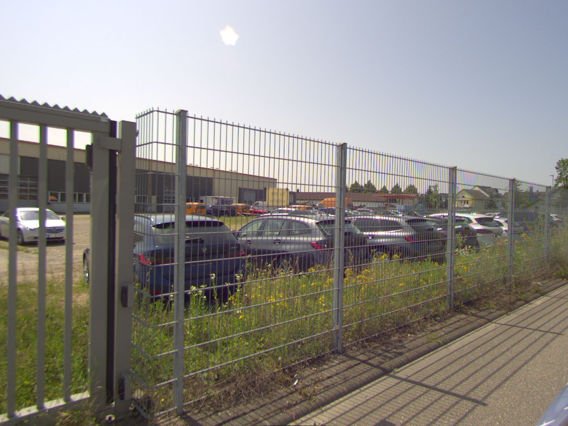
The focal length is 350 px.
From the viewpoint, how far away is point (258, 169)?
286 centimetres

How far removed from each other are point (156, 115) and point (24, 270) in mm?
9734

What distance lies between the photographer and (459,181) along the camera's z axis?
5164 mm

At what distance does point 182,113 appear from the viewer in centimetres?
238

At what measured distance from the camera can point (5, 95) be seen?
7.04 ft

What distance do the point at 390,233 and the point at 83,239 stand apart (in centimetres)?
315

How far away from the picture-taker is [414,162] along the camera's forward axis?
431 cm

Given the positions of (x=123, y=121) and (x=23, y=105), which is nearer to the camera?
(x=23, y=105)

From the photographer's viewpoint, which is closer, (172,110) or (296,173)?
(172,110)

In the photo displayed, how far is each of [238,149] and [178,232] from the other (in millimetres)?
756

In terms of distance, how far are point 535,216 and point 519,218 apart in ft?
3.06

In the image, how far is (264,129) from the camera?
2.87 metres

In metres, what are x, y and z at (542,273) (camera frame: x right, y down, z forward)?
(5.84, 1.31, 7.78)

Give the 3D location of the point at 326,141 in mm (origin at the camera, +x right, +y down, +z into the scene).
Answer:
(401, -648, 3279)

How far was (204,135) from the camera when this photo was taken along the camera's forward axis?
2591mm

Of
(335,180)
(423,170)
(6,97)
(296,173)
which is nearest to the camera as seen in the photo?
(6,97)

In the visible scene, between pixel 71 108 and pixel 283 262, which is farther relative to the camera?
pixel 283 262

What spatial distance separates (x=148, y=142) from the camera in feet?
8.20

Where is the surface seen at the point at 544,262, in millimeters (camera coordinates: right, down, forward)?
(6098, 1128, 8051)

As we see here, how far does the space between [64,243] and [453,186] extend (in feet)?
52.6

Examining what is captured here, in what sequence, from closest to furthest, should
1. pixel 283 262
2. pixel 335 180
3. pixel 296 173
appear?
pixel 296 173 → pixel 335 180 → pixel 283 262

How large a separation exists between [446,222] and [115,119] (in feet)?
14.4

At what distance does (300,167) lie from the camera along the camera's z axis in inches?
124
